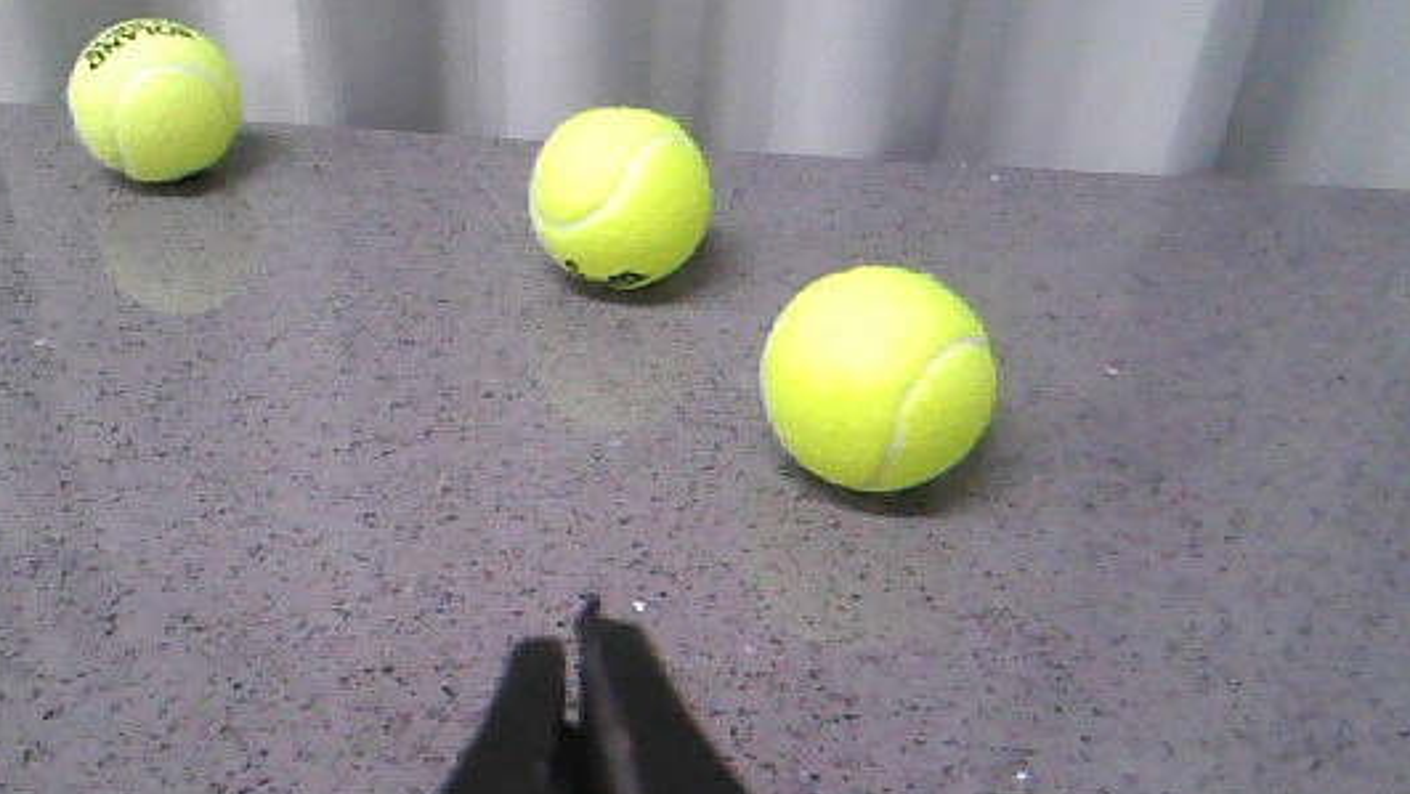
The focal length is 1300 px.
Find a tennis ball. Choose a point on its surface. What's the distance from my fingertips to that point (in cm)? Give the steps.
Where the fingertips would meet: at (590, 729), depth ≈ 11.7 cm
Tennis ball: at (874, 362), depth ≈ 36.0 cm
Ahead = object depth − fingertip depth = 36.0 − 11.7 = 24.3 cm
Right of the fingertips ≈ 8.4 cm
Down from the fingertips ≈ -3.4 cm
Straight-line distance = √(ahead² + right² + down²) = √(24.3² + 8.4² + (-3.4)²) = 25.9 cm
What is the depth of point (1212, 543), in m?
0.379
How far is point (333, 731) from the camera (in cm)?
31.5
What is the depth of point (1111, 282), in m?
0.506
